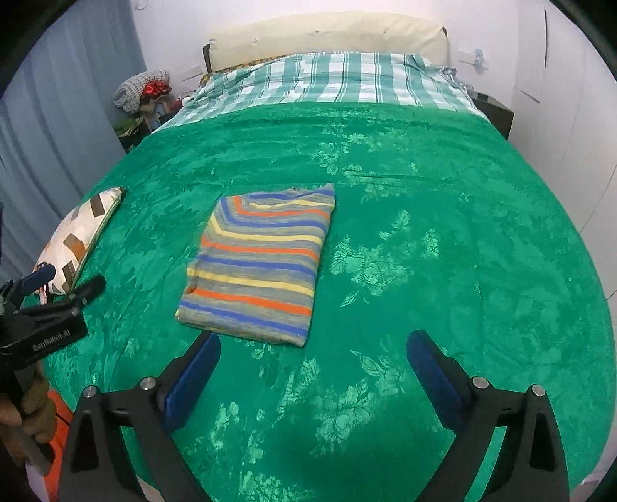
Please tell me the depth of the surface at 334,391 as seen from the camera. 22.0 cm
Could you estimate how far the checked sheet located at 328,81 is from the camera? 94.9 cm
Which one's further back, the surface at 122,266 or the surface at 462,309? The surface at 122,266
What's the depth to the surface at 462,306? 25.1 cm
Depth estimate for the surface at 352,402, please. 21.1 cm
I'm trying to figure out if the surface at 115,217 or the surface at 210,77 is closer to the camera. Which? The surface at 115,217
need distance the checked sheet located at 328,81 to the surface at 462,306 121.7 cm
